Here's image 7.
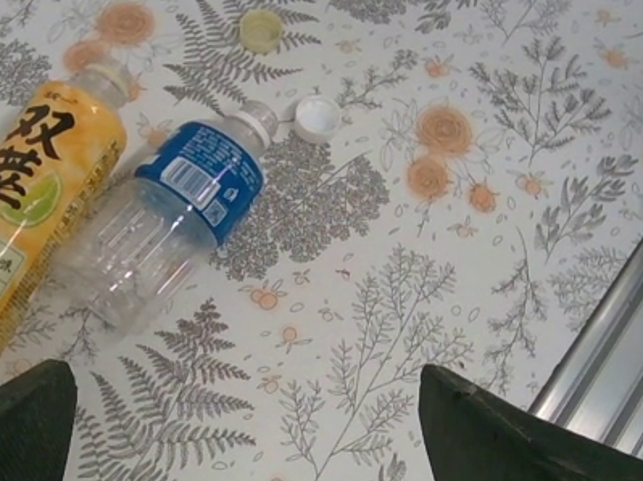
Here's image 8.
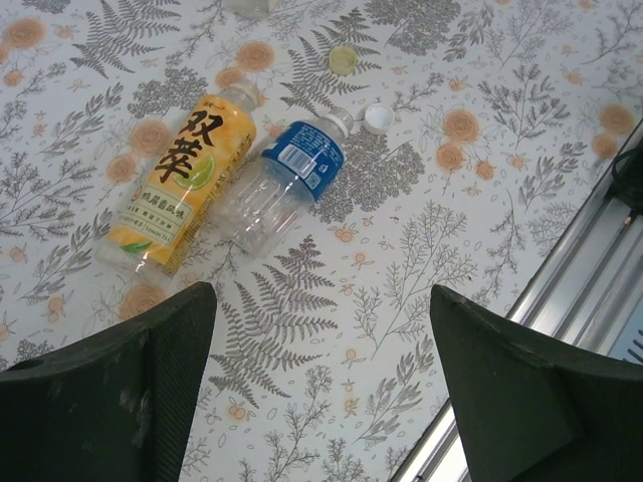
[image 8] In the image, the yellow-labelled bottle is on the left.
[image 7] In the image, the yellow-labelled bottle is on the left.
